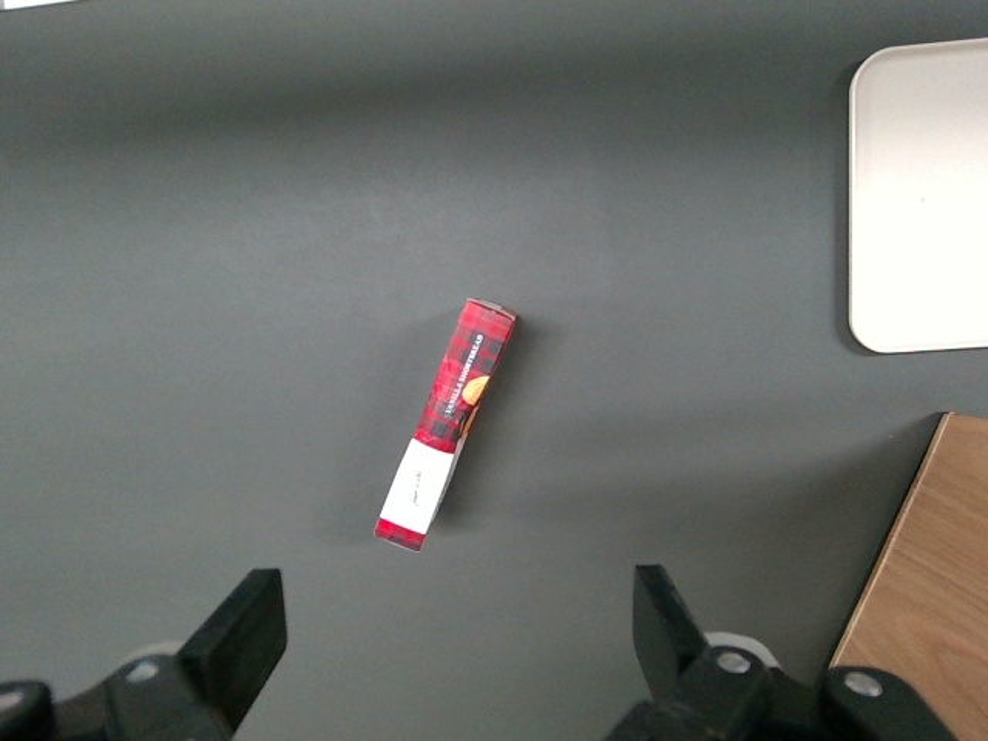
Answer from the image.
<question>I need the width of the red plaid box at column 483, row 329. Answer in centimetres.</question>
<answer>4.0 cm</answer>
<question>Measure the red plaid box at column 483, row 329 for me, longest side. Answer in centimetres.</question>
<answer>21.9 cm</answer>
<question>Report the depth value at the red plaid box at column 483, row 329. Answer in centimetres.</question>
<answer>47.0 cm</answer>
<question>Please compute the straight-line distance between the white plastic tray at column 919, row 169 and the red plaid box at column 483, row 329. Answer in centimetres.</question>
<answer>40.6 cm</answer>
